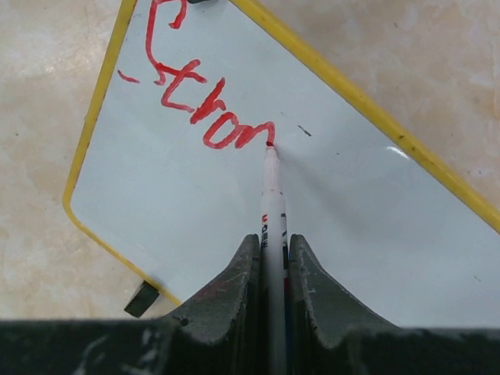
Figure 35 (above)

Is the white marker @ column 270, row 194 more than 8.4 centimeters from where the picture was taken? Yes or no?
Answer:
Yes.
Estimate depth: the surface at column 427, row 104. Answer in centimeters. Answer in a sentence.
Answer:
The camera is separated from the surface at column 427, row 104 by 34.2 centimeters.
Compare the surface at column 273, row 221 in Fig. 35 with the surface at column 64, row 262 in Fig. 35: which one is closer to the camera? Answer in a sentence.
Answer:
Looking at the surface at column 273, row 221 in Fig. 35 and the surface at column 64, row 262 in Fig. 35, what sits nearer the lens is the surface at column 273, row 221 in Fig. 35.
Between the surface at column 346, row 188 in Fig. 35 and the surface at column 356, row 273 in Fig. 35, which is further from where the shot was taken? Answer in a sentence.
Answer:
Out of the surface at column 356, row 273 in Fig. 35 and the surface at column 346, row 188 in Fig. 35, the one further from the camera is the surface at column 356, row 273 in Fig. 35.
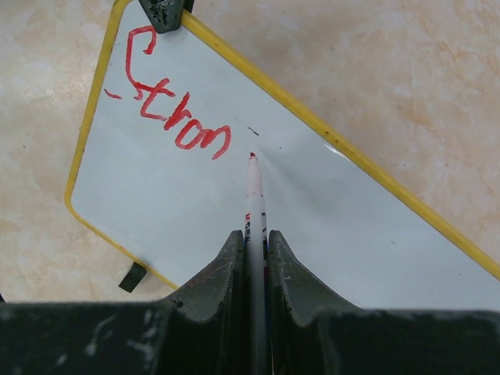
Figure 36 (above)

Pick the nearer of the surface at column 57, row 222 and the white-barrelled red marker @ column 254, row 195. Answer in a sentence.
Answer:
Checking the surface at column 57, row 222 against the white-barrelled red marker @ column 254, row 195, the one with less depth is the white-barrelled red marker @ column 254, row 195.
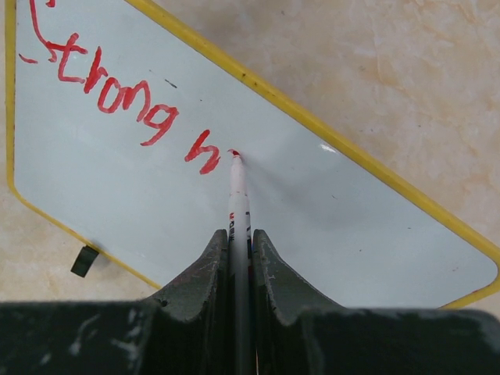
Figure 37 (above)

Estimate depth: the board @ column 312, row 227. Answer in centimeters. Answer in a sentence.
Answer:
As far as I can tell, the board @ column 312, row 227 is 20.0 centimeters from the camera.
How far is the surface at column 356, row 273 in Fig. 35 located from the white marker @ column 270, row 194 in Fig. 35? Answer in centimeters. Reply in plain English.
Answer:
Straight-line distance, the surface at column 356, row 273 in Fig. 35 to the white marker @ column 270, row 194 in Fig. 35: 8.6 centimeters.
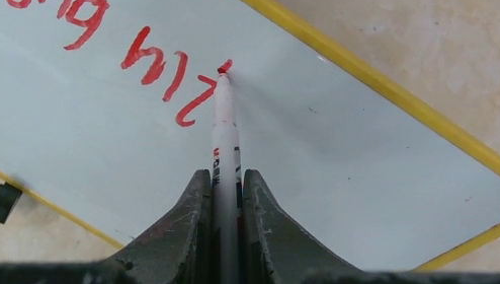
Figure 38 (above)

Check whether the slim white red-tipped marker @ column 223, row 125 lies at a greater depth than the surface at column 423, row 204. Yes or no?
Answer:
No.
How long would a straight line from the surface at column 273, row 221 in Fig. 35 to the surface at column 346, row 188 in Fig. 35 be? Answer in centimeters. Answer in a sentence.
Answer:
Between the surface at column 273, row 221 in Fig. 35 and the surface at column 346, row 188 in Fig. 35, the distance is 5.8 centimeters.
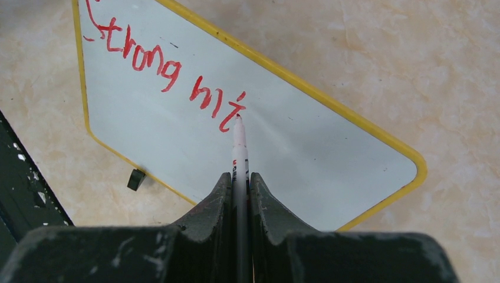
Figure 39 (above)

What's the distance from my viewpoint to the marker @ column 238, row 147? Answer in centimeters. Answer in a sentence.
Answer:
As far as I can tell, the marker @ column 238, row 147 is 15.7 centimeters from the camera.
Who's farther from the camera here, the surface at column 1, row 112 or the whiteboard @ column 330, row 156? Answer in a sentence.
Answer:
Looking at the surface at column 1, row 112 and the whiteboard @ column 330, row 156, the one further back is the surface at column 1, row 112.
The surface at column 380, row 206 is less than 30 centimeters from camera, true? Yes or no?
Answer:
Yes.
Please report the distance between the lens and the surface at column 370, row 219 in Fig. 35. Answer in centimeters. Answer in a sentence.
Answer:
Seen from the camera, the surface at column 370, row 219 in Fig. 35 lies at a depth of 18.5 centimeters.
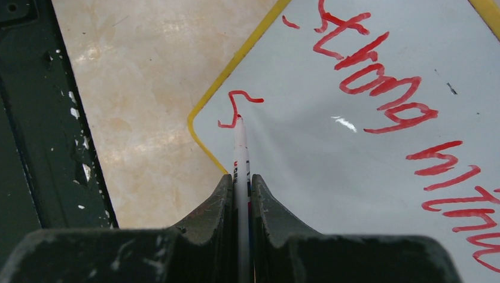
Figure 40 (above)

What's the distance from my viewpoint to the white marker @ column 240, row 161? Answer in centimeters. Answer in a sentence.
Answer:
Measured from the camera, the white marker @ column 240, row 161 is 14.9 centimeters away.
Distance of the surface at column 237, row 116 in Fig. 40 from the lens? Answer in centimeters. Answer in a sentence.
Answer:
Relative to the camera, the surface at column 237, row 116 in Fig. 40 sits at a depth of 20.8 centimeters.
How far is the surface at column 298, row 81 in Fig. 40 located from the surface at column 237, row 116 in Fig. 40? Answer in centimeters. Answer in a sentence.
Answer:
Taking depth into account, the surface at column 298, row 81 in Fig. 40 and the surface at column 237, row 116 in Fig. 40 are 6.2 centimeters apart.
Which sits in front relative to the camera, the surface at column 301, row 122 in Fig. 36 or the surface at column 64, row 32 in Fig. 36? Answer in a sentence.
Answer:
Between the surface at column 301, row 122 in Fig. 36 and the surface at column 64, row 32 in Fig. 36, the one closer to the camera is the surface at column 301, row 122 in Fig. 36.
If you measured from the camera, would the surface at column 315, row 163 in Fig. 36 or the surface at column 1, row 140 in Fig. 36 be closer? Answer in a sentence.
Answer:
Comparing the surface at column 315, row 163 in Fig. 36 with the surface at column 1, row 140 in Fig. 36, the nearer to the camera is the surface at column 315, row 163 in Fig. 36.
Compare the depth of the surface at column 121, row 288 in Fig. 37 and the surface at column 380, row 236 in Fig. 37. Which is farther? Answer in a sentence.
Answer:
Ranking the surface at column 121, row 288 in Fig. 37 and the surface at column 380, row 236 in Fig. 37 by depth, the farther comes out as the surface at column 121, row 288 in Fig. 37.
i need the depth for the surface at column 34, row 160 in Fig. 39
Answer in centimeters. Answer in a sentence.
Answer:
The surface at column 34, row 160 in Fig. 39 sits 34.2 centimeters from the camera.
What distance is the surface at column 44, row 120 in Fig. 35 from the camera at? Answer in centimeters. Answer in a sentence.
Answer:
Relative to the camera, the surface at column 44, row 120 in Fig. 35 sits at a depth of 31.9 centimeters.
